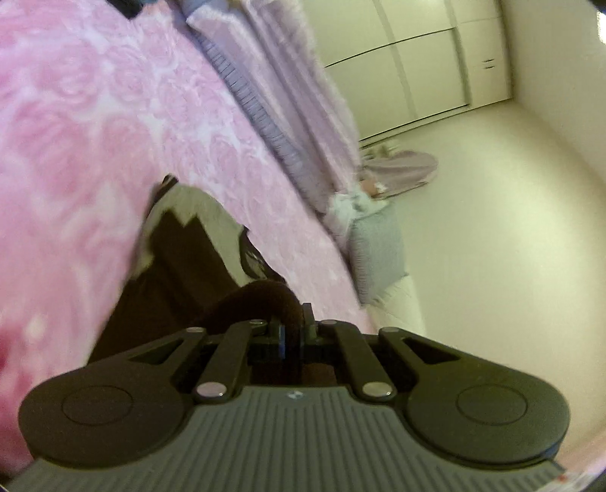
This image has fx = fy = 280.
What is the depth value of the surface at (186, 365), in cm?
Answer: It's roughly 7.1 cm from the lens.
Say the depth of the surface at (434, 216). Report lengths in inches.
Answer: Estimated at 64.9 in.
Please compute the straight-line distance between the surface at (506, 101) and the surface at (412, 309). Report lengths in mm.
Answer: I'd say 2203 mm.
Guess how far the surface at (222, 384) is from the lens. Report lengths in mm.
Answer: Depth: 61 mm.
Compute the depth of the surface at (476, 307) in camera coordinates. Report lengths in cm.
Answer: 128.4 cm.
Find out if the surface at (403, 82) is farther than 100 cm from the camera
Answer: Yes.
